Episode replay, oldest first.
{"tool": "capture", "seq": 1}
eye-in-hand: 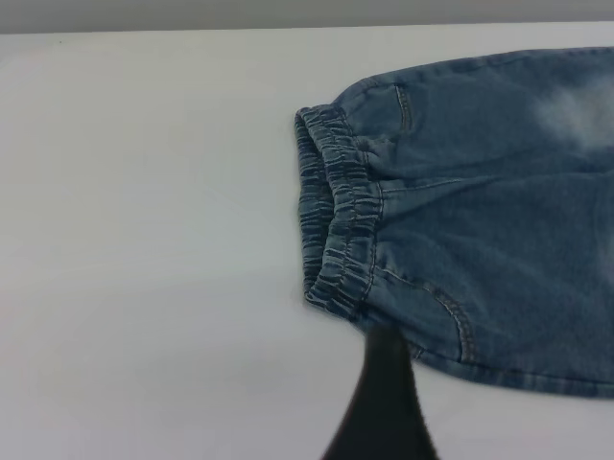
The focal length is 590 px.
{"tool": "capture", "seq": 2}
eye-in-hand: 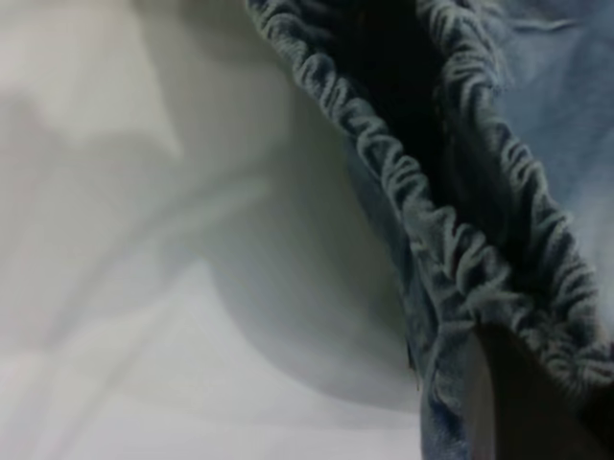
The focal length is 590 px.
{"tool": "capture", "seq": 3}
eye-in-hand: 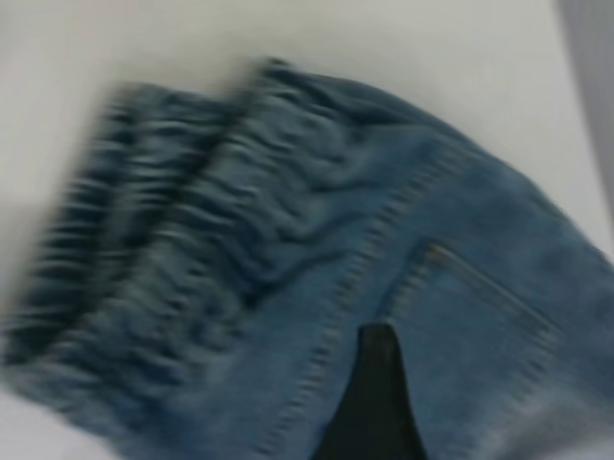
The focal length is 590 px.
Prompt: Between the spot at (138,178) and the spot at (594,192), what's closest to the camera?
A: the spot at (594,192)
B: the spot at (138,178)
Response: B

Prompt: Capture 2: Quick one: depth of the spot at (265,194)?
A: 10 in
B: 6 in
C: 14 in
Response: A

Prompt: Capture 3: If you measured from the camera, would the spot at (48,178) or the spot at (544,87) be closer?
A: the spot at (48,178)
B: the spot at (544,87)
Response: A

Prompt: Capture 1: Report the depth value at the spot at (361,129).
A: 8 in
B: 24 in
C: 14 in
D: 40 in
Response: B

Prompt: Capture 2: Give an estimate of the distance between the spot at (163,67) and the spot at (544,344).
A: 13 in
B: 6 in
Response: B

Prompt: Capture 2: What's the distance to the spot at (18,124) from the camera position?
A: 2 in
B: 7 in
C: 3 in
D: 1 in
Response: B

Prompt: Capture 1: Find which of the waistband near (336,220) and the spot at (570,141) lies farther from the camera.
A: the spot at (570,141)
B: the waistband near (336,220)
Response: A

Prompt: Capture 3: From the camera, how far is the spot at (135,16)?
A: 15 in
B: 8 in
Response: B

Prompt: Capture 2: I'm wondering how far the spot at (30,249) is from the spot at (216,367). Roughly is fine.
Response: 4 in.

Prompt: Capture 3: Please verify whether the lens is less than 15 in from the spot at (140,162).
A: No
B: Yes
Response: B

